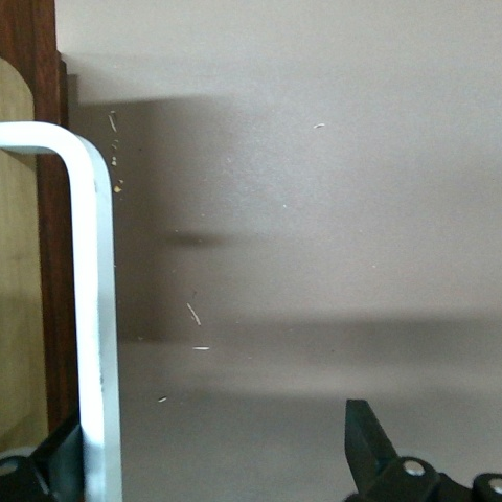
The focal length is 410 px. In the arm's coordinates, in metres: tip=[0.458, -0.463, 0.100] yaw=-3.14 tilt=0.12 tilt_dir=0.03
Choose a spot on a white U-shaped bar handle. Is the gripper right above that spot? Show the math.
White U-shaped bar handle: pixel (16, 136)
Where the gripper would land: (258, 333)
Error right in the image: about -0.060 m
Error up in the image: about 0.104 m
Image right, in the arm's axes = (cos(yaw), sin(yaw)) = (cos(-3.14), sin(-3.14)) = (-1.000, -0.002)
Image up, in the arm's axes = (-sin(yaw), cos(yaw)) = (0.002, -1.000)
Move = error right * image right + error up * image up = -0.060 * (-1.000, -0.002) + 0.104 * (0.002, -1.000) = (0.060, -0.104) m
Target = tip + move = (0.458, -0.463) + (0.060, -0.104) = (0.518, -0.567) m
Distance to move = sqrt(0.060^2 + (-0.104)^2) = 0.120 m
Lined up (within 0.02 m)? 0.120 >= 0.02, so no
